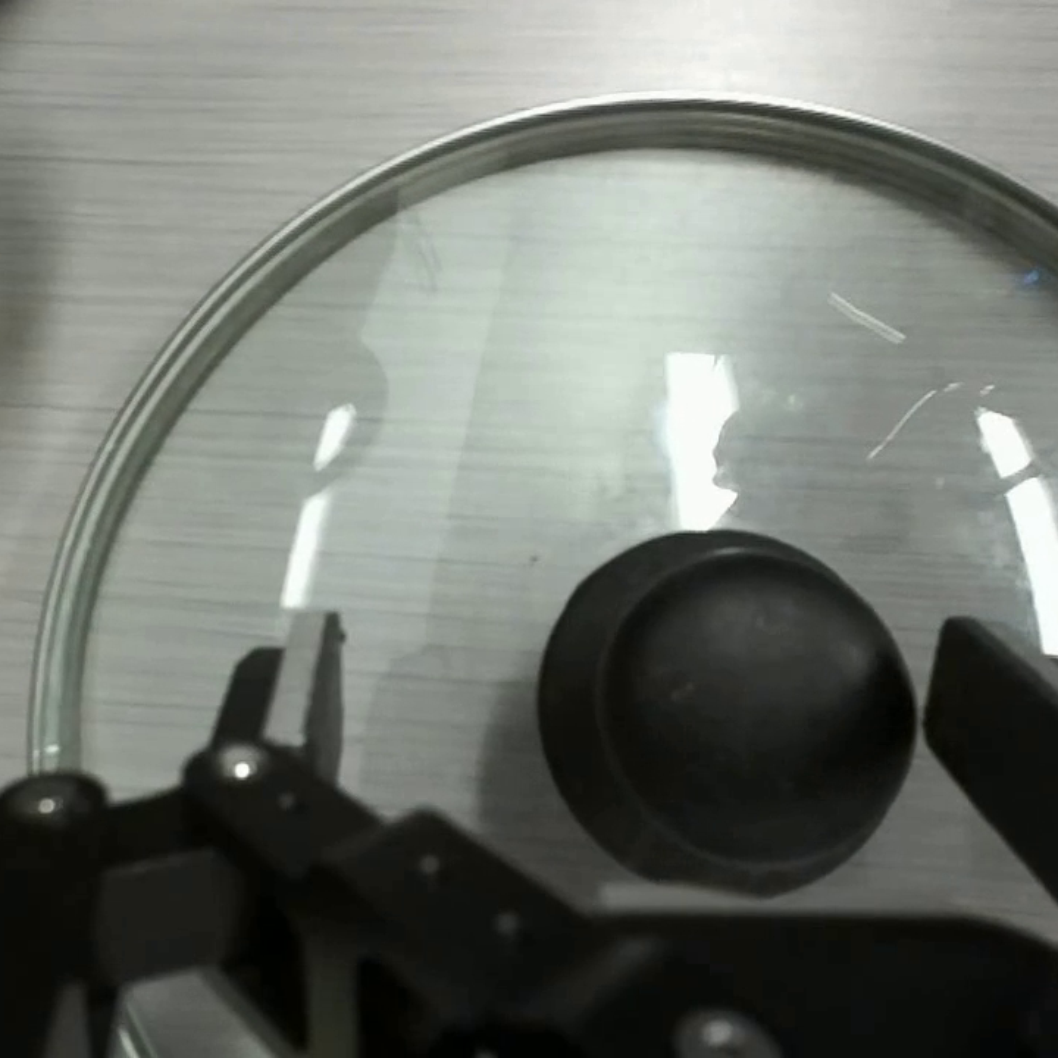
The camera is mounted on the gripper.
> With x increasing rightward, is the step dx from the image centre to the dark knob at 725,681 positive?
Yes.
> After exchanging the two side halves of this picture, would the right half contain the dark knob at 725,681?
No.
